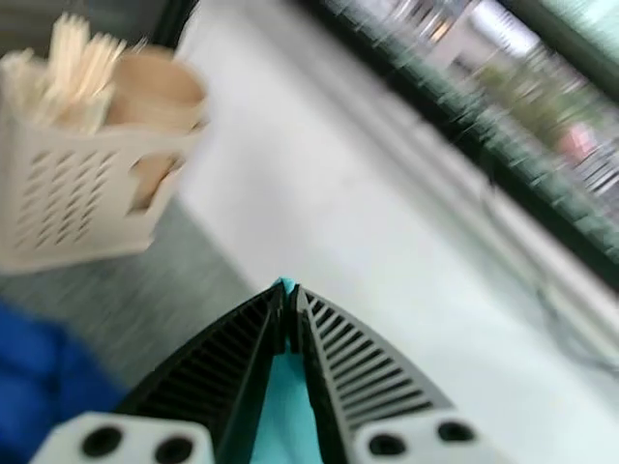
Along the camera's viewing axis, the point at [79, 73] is 30.7 centimeters out.
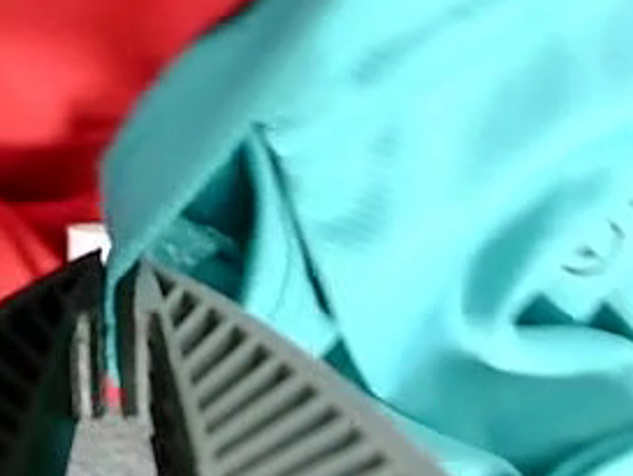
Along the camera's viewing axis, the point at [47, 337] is 11.4 centimeters out.
